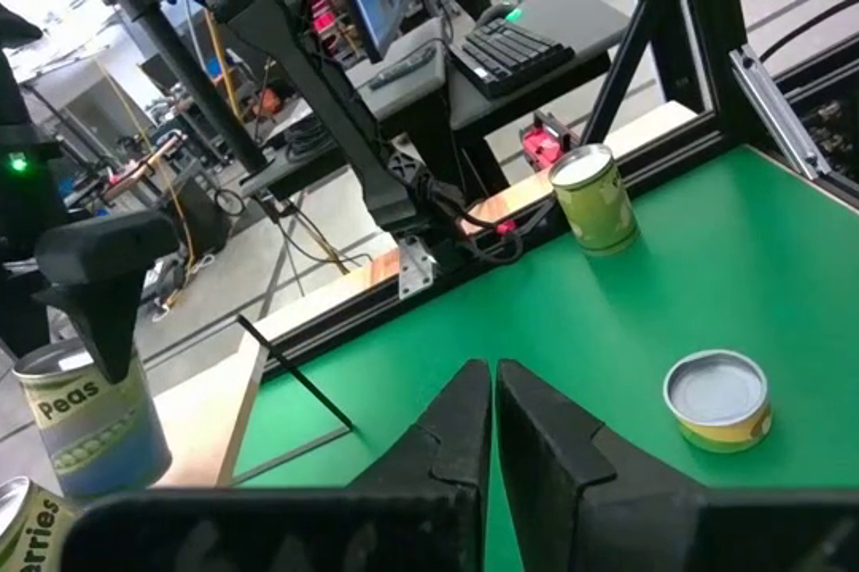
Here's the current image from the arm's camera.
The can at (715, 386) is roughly 0.061 meters across.
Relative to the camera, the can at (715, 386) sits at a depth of 0.350 meters.
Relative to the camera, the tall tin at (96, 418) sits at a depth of 0.324 meters.
